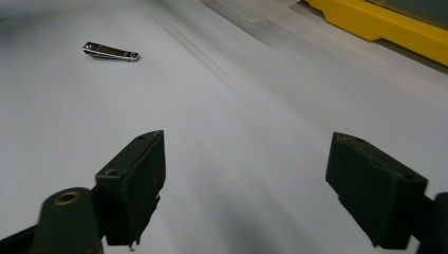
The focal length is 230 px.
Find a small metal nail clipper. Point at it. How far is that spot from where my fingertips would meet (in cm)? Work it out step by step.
Where the fingertips would meet: at (241, 144), depth ≈ 11.2 cm
Small metal nail clipper: at (110, 51), depth ≈ 23.1 cm
Forward = object depth - fingertip depth = 23.1 - 11.2 = 11.9 cm
Right of the fingertips ≈ -12.3 cm
Down from the fingertips ≈ -8.5 cm
Straight-line distance = √(forward² + right² + down²) = √(11.9² + (-12.3)² + (-8.5)²) = 19.1 cm
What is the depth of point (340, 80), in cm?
18.5
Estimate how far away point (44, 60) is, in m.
0.25
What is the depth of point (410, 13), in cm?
18.9
